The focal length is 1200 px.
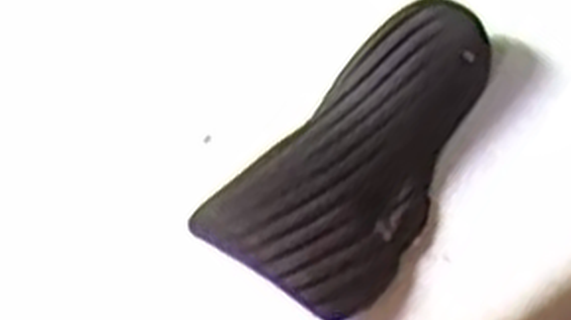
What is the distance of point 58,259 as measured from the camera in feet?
1.745

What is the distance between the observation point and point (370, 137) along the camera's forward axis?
39.1 centimetres

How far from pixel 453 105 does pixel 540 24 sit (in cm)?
42.1

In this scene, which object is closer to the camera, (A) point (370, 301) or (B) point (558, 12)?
(A) point (370, 301)

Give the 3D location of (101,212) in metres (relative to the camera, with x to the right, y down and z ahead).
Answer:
(-0.082, 0.023, 0.534)

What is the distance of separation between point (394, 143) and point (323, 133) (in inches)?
0.94

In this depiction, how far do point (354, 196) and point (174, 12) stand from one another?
0.514 ft

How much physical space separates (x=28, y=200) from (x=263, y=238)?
0.626ft

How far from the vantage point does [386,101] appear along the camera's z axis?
39.7cm

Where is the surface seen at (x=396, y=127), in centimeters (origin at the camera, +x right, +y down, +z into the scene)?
(3.6, -1.1, 39.5)

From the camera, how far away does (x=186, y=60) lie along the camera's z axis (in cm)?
51.0

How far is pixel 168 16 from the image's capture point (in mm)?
502

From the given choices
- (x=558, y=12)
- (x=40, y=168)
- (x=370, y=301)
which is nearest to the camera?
(x=370, y=301)

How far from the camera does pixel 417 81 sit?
40.2cm

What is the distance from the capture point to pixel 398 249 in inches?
14.92

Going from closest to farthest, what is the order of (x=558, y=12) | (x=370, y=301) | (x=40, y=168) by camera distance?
(x=370, y=301) → (x=40, y=168) → (x=558, y=12)

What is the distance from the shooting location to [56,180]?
0.534 m

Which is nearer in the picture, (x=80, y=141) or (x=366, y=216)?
(x=366, y=216)

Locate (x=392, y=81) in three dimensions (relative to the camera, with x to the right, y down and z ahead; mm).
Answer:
(36, -26, 400)

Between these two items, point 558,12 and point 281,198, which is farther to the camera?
point 558,12

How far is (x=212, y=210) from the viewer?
1.231 ft

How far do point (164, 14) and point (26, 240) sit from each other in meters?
0.118

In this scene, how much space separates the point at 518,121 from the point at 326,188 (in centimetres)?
7.4
